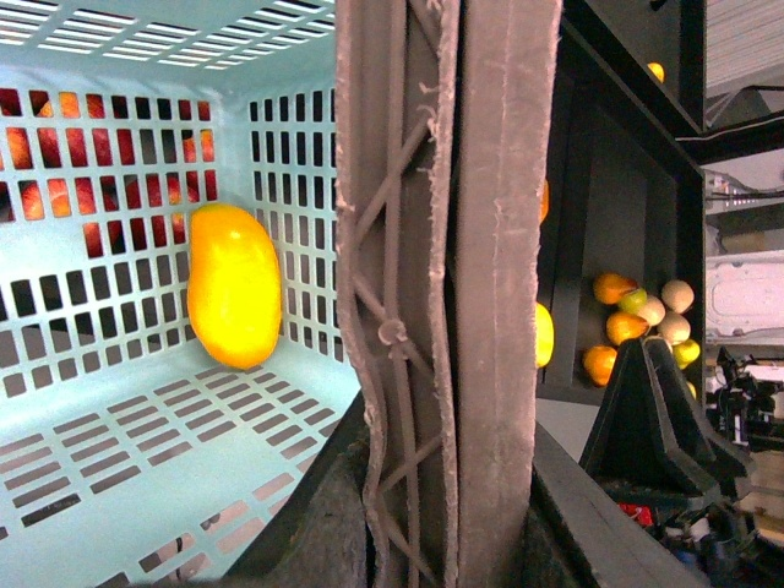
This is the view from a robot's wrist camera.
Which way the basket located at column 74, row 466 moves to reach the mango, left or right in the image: right.
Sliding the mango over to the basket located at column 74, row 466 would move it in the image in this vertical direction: down.
